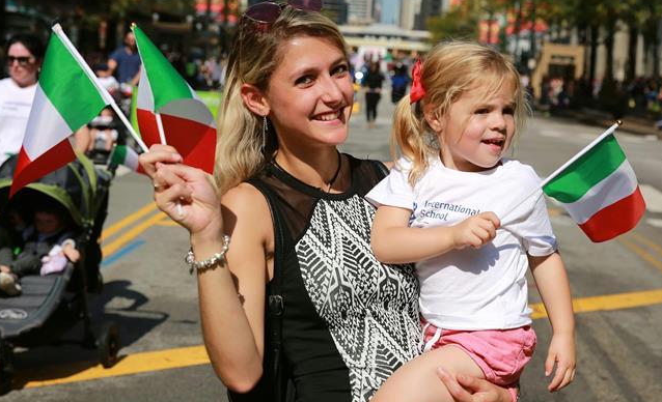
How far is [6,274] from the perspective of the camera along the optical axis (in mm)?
6370

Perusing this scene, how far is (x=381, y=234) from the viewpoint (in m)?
2.66

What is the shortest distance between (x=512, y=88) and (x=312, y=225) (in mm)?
644

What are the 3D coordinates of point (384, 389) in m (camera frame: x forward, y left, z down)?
(2.54, -0.13, 0.45)

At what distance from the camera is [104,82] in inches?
603

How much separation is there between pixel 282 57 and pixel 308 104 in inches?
5.2

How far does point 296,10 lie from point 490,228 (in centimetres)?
76

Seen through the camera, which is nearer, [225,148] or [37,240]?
[225,148]

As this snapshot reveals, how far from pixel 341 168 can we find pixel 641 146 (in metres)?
27.8

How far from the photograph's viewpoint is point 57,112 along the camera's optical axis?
289cm

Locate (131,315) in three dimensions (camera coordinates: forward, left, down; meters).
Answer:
(8.12, 1.50, 0.86)

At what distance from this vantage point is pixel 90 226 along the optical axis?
687 cm

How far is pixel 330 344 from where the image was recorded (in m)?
2.60

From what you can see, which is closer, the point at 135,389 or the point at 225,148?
the point at 225,148

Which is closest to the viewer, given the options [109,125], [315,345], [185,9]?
[315,345]

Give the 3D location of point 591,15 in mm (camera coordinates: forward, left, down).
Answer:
(45759, -11216, -8009)

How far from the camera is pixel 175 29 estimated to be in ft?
246

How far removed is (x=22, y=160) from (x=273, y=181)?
2.55 ft

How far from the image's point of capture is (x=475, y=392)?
8.59 feet

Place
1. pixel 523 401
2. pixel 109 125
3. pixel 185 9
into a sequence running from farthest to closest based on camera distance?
pixel 185 9, pixel 109 125, pixel 523 401

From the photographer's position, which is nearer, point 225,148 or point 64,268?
point 225,148

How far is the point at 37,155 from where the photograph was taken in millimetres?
2974

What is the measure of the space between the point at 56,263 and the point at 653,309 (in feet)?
16.4
